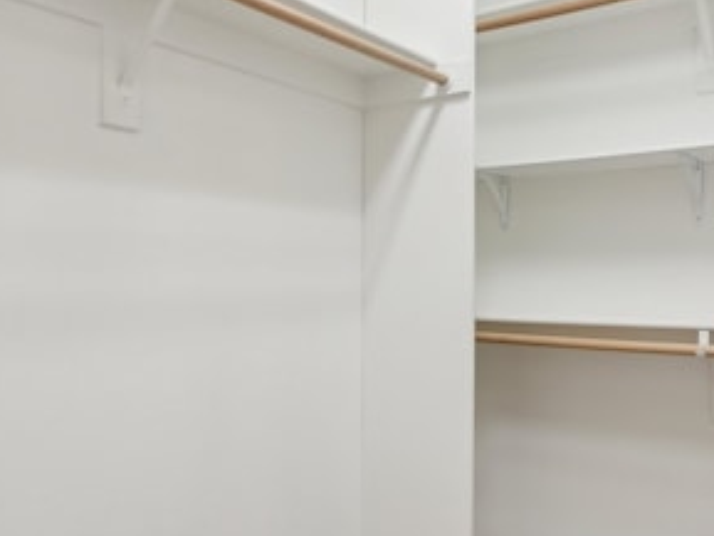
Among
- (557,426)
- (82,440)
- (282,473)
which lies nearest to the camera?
(82,440)

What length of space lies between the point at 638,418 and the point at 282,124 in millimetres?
1414

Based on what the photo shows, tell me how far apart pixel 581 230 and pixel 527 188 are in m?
0.25

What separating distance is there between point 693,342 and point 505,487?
0.87 m

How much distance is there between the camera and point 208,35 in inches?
65.8

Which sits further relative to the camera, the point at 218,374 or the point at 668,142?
the point at 668,142

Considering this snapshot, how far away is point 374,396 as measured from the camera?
2.06 meters

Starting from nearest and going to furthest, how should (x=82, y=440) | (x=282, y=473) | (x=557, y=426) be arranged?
(x=82, y=440) → (x=282, y=473) → (x=557, y=426)

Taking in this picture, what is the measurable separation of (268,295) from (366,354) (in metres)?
0.41

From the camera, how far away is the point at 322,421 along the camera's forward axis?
1.96 meters

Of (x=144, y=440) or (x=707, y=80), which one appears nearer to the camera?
(x=144, y=440)

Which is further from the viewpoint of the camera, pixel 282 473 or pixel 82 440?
pixel 282 473

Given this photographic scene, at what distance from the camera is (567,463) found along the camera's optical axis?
2.29 m

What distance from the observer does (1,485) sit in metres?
1.32

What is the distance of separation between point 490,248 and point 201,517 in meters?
1.35

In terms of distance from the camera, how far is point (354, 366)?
2.07 metres

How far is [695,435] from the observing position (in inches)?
79.5

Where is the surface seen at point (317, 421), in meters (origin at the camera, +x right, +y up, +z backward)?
(-0.10, -0.43, -1.95)

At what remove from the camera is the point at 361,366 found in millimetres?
2085

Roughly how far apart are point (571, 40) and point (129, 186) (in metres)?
1.51

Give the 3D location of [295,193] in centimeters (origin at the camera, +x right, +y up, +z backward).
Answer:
(-16, 20, -190)

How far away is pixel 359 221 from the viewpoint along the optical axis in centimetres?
210

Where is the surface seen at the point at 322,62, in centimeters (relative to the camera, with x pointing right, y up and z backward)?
(-9, 57, -195)
